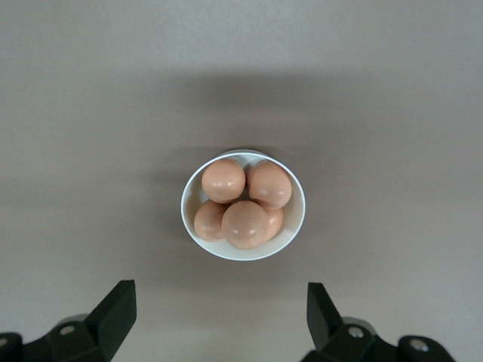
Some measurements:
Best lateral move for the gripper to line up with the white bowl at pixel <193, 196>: left.
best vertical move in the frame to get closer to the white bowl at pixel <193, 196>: up
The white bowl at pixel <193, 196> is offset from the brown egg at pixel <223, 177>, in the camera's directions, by 3.2 centimeters left, 1.8 centimeters down and 3.2 centimeters forward.
